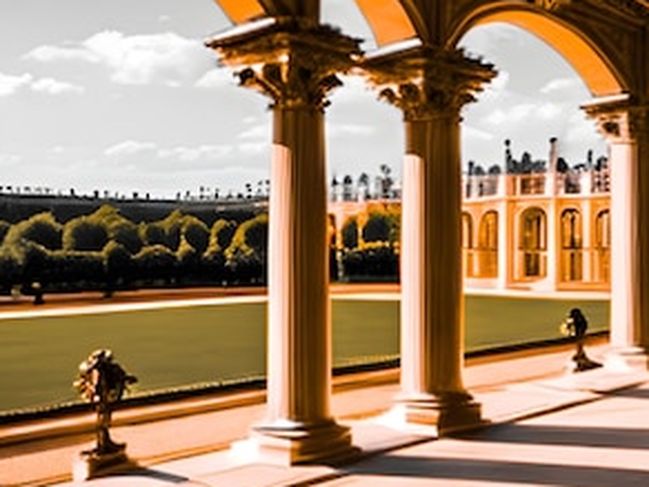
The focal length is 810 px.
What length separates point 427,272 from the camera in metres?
9.17

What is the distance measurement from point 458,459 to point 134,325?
18794 mm

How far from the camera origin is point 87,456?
743 centimetres

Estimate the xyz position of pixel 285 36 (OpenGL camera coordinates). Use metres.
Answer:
(-0.35, 1.89, -7.38)

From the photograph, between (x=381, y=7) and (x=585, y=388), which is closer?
(x=381, y=7)

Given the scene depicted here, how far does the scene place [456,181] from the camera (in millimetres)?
9393

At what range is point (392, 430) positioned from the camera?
8945 millimetres

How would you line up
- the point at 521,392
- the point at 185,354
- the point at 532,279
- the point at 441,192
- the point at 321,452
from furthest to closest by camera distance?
the point at 532,279
the point at 185,354
the point at 521,392
the point at 441,192
the point at 321,452

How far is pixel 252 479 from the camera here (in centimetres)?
711

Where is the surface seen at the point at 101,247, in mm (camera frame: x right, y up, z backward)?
(-11070, -186, -41467)

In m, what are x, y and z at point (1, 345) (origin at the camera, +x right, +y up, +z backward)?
(-7.58, -2.39, -19.85)

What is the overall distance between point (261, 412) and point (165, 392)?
6.15 ft

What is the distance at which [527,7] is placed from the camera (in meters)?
10.3

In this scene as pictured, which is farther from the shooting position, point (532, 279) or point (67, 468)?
point (532, 279)

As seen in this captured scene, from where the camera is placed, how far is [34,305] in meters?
33.9

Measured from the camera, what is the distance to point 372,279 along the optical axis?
5192cm

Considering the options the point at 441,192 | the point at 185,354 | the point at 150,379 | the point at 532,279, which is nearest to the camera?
the point at 441,192

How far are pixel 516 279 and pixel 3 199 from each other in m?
31.2

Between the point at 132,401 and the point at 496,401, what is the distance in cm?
538

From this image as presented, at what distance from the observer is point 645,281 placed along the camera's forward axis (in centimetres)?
1281

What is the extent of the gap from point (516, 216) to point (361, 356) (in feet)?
96.8

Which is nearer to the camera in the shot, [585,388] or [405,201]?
[405,201]

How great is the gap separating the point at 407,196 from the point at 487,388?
4.53m
